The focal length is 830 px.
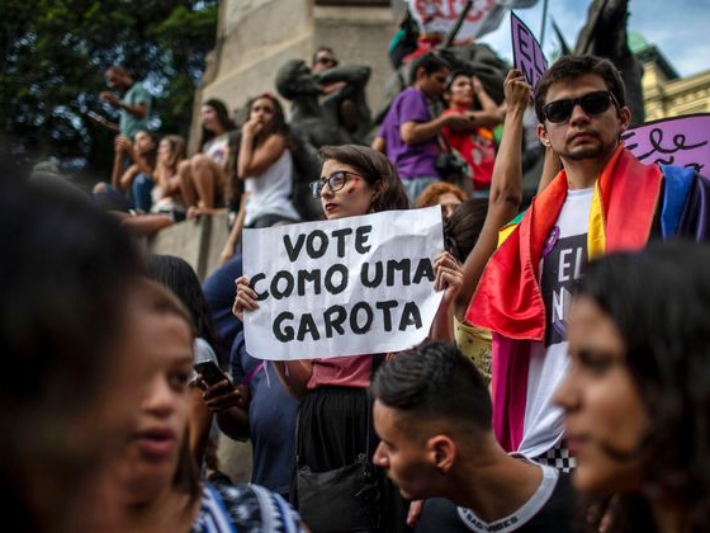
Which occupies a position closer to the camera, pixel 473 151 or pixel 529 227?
pixel 529 227

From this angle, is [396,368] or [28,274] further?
[396,368]

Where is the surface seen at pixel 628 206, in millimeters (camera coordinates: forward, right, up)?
(2744, 905, 199)

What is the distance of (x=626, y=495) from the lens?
1.62 metres

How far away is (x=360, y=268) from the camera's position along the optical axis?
3.38 metres

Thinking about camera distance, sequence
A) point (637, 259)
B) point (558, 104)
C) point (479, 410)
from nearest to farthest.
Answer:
point (637, 259)
point (479, 410)
point (558, 104)

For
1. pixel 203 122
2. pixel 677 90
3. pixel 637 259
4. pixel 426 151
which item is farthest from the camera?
pixel 677 90

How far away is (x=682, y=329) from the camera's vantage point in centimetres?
138

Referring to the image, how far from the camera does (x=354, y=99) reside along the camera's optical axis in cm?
870

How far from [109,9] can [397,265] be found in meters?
24.9

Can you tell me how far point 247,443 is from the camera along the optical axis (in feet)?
18.6

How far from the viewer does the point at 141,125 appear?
450 inches

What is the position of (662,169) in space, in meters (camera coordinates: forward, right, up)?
(2.84, 1.05, 0.33)

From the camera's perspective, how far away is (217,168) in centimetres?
853

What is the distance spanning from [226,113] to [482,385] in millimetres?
6884

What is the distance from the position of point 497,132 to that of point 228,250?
8.87ft

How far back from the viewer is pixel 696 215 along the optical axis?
267 centimetres

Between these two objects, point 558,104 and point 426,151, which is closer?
point 558,104

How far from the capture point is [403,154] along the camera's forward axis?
6.37m

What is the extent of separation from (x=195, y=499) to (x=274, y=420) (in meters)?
2.06

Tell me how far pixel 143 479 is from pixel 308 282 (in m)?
2.00

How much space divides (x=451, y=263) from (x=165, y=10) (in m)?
26.5

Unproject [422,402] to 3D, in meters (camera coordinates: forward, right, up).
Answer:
(2.50, 0.20, -0.41)
